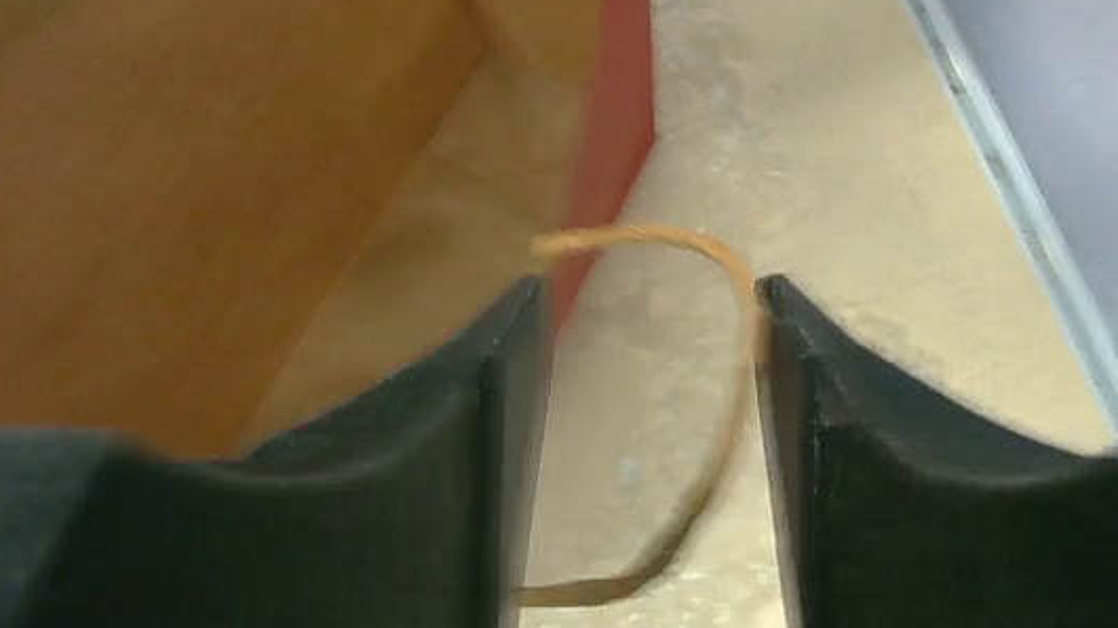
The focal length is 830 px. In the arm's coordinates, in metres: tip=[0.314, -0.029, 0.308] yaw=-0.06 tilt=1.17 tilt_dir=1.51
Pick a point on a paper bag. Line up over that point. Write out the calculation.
Paper bag: pixel (311, 51)
Going straight down, the gripper lands at: (662, 392)
Offset right in the image: about -0.137 m
Offset up in the image: about 0.121 m
Image right, in the arm's axes = (cos(yaw), sin(yaw)) = (cos(-0.06), sin(-0.06)) = (0.998, -0.060)
Image up, in the arm's axes = (-sin(yaw), cos(yaw)) = (0.060, 0.998)
Move = offset right * image right + offset up * image up = -0.137 * (0.998, -0.060) + 0.121 * (0.060, 0.998) = (-0.129, 0.129) m
Goal = tip + move = (0.314, -0.029) + (-0.129, 0.129) = (0.185, 0.100) m
Distance to move = sqrt((-0.129)^2 + 0.129^2) = 0.182 m
Lined up before the move (within 0.02 m)? 0.182 >= 0.02, so no
